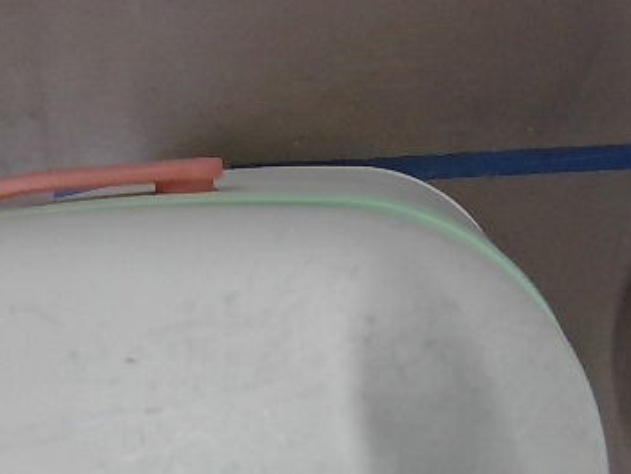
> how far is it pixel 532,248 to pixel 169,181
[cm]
18.4 cm
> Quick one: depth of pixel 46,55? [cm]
34.7 cm
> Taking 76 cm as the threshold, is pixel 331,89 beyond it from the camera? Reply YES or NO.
NO
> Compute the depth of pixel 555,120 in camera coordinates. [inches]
13.0 in
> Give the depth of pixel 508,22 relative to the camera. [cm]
32.5 cm
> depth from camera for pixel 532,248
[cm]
33.9 cm
